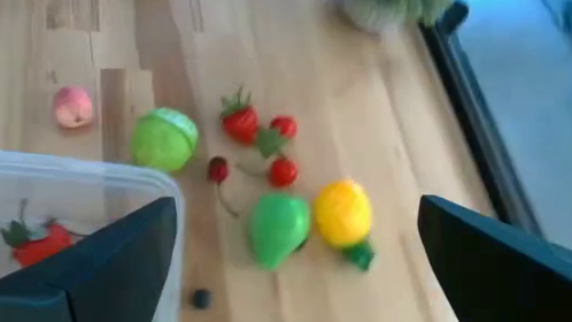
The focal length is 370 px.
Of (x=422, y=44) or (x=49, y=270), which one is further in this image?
(x=422, y=44)

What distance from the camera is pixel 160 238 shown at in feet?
0.306

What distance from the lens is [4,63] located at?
0.290m

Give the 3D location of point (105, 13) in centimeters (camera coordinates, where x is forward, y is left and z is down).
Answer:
(34.3, 17.4, -14.2)

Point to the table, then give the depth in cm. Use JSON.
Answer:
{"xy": [29, 33], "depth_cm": 30.7}

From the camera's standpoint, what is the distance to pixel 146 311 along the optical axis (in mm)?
87

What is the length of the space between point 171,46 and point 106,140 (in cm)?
11.8

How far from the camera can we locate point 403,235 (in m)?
0.387

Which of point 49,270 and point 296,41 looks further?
point 296,41

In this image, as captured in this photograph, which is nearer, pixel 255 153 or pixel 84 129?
pixel 84 129

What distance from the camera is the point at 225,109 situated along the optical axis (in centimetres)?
35.3

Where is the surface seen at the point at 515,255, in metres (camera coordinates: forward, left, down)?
(0.074, -0.043, 0.018)

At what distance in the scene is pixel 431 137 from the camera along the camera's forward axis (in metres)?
0.457

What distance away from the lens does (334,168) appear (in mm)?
384

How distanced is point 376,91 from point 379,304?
237 millimetres

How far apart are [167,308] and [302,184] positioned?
16.1 cm

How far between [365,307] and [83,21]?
367 mm

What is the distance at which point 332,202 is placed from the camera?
0.324 metres
